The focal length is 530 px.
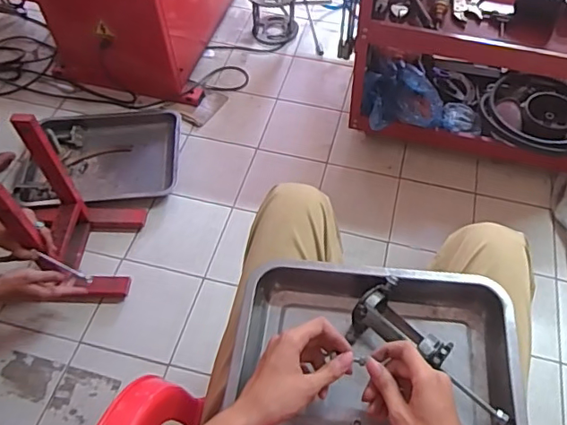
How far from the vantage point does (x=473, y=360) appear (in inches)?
25.07

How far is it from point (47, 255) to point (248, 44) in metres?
1.048

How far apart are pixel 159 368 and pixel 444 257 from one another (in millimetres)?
748

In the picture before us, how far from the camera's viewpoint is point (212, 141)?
158.3 centimetres

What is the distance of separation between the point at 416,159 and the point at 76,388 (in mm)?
1032

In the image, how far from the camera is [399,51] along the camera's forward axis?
4.864 feet

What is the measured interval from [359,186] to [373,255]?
0.205 metres

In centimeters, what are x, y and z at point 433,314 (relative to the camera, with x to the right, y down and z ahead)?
(19.0, 12.6, 66.8)

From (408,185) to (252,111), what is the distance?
0.552 m

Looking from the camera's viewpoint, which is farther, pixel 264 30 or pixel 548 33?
pixel 264 30

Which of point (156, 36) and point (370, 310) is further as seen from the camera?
point (156, 36)

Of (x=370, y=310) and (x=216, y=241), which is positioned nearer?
(x=370, y=310)

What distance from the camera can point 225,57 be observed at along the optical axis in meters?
1.825

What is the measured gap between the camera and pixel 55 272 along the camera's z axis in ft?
3.893

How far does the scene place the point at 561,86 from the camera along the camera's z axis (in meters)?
1.509

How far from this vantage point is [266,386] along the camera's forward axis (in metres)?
0.527

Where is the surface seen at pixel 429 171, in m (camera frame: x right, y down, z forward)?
(0.420, -0.118, 1.486)

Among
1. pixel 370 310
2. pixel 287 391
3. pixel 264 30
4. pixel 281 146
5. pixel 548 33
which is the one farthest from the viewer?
pixel 264 30

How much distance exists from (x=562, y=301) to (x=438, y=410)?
926mm

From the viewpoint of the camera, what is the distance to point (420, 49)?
4.842ft

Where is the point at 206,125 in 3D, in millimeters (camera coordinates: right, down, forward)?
(-237, -271, 1640)

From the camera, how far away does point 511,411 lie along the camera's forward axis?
56.4 centimetres

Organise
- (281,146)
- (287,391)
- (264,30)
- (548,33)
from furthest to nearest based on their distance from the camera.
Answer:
(264,30) → (281,146) → (548,33) → (287,391)
